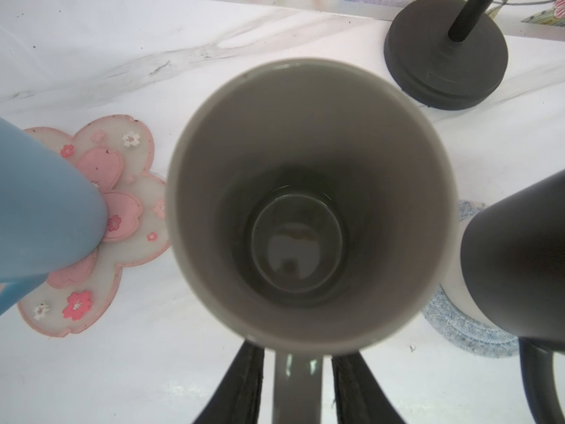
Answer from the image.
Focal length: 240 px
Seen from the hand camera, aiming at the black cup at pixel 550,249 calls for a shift up.
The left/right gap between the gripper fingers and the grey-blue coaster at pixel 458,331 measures 4 inches to the right.
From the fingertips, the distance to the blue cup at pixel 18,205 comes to 5 inches.
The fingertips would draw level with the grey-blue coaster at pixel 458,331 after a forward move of 2 inches.
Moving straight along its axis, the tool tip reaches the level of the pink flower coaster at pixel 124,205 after 4 inches.
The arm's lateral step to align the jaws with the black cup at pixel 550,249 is 4 inches to the right.
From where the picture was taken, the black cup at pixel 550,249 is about 4 inches away.
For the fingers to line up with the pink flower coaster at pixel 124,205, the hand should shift 5 inches to the left.
